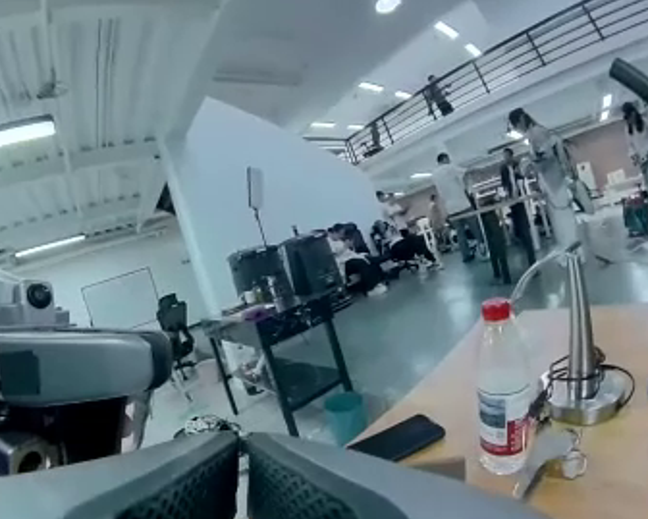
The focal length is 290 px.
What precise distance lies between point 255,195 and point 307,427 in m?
2.213

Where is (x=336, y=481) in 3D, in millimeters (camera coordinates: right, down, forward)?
(6, 58, 65)

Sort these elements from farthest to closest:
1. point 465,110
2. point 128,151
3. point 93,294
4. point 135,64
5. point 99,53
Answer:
1. point 465,110
2. point 93,294
3. point 128,151
4. point 135,64
5. point 99,53

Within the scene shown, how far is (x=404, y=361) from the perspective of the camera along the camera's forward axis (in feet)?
6.843

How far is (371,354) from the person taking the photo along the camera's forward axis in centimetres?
237.2

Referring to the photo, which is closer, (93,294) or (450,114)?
(93,294)

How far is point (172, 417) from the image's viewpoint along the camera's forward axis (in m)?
2.385

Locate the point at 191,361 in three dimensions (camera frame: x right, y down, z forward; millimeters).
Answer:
(-1804, 1419, 3585)

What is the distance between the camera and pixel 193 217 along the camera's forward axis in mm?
2887

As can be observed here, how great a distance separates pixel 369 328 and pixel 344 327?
0.365 metres

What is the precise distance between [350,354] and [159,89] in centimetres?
292.3

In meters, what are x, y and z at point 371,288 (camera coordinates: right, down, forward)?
(0.685, 0.408, 4.282)

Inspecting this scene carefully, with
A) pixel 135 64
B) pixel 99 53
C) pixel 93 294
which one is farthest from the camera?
pixel 93 294

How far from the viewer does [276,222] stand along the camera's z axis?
3706 millimetres

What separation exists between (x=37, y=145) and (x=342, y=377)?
3.449m

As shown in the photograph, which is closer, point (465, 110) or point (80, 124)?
point (80, 124)

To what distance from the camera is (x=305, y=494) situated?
0.066 meters

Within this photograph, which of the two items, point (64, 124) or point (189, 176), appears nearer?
point (64, 124)

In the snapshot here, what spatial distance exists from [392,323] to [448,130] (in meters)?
4.181

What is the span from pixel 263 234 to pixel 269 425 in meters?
2.149

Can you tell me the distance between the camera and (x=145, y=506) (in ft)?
0.150

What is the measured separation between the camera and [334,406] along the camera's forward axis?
1.551 metres

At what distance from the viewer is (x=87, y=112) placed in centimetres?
196.1
